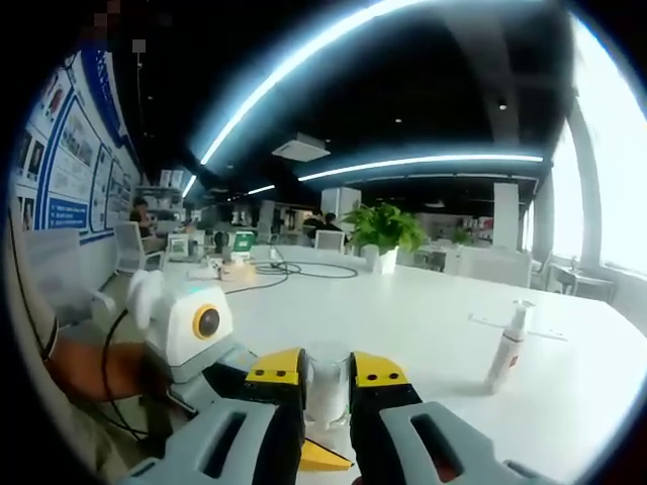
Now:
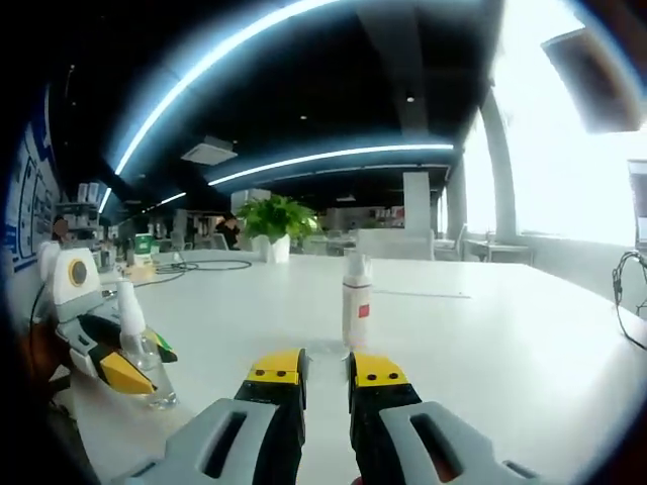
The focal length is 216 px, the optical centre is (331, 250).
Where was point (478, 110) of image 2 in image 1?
[566, 122]
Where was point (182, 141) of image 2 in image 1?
[272, 137]
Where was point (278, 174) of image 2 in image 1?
[370, 175]
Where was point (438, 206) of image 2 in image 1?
[524, 220]
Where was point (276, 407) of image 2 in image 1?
on the gripper
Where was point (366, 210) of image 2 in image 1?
[454, 218]
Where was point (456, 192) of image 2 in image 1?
[544, 208]
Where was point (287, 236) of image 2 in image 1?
[397, 248]
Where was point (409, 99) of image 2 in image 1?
[502, 107]
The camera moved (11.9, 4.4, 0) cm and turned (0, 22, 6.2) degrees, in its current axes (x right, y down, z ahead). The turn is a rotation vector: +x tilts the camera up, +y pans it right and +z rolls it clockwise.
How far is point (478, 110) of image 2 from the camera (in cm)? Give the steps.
Match in image 1: (566, 122)
Lens distortion: too large to triangulate
Depth ≈ 207.9 cm
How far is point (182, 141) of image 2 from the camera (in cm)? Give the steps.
Match in image 1: (272, 137)
Lens distortion: too large to triangulate
Depth ≈ 276.0 cm
